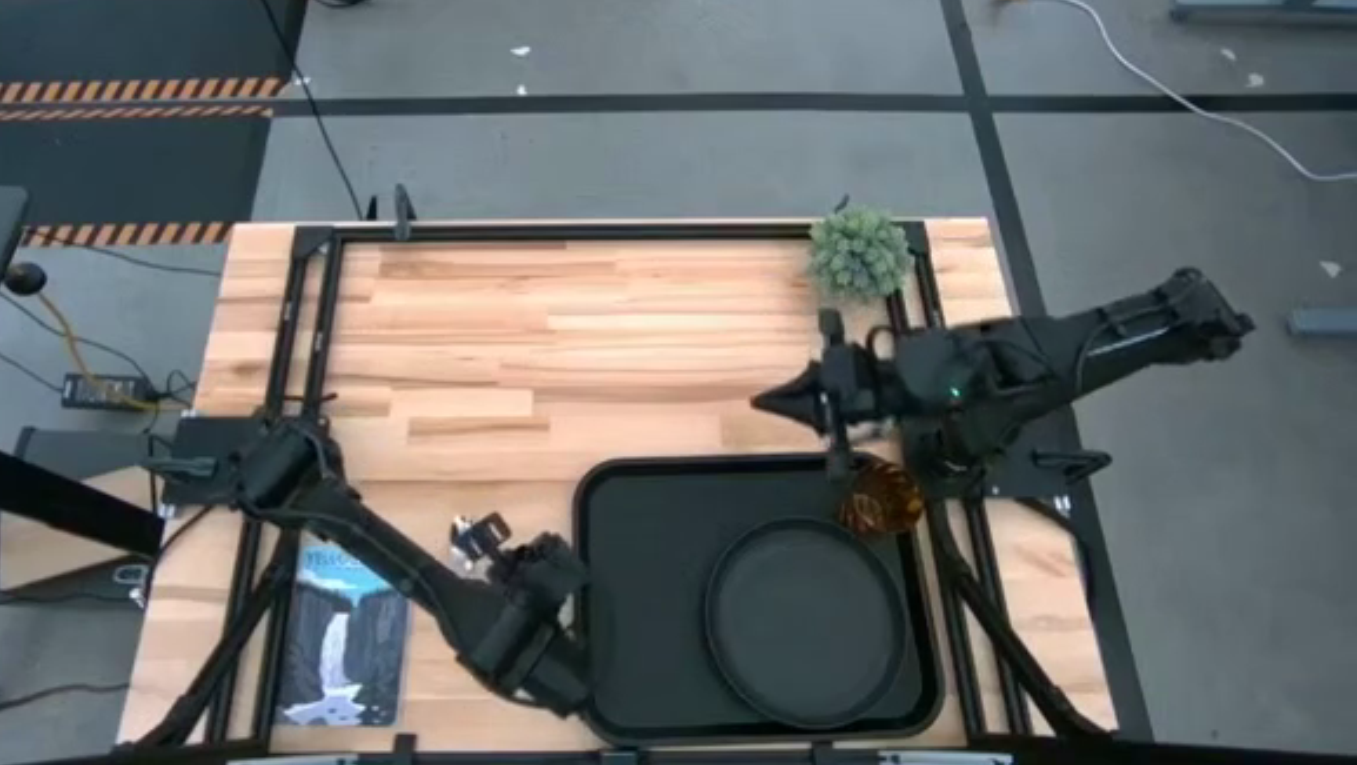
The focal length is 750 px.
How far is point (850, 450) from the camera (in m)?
0.71
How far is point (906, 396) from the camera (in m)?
0.71
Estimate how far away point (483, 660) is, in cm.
63.7
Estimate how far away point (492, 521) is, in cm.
81.8
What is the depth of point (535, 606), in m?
0.69
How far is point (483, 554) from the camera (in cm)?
82.1
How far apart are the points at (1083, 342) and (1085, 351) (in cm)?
1.0
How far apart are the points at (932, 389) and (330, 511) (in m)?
0.52
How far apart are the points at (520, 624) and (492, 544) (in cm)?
17.4
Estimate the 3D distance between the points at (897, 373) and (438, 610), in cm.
47.5
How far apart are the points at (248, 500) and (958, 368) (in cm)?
62.4
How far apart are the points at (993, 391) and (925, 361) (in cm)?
7.9
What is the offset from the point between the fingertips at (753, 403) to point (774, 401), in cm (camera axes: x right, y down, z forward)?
1.8, -0.4, -1.8
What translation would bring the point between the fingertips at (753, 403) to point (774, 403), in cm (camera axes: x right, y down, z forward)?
1.8, -0.2, -1.9
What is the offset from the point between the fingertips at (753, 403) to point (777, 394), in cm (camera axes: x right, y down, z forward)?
2.1, -1.1, -1.7
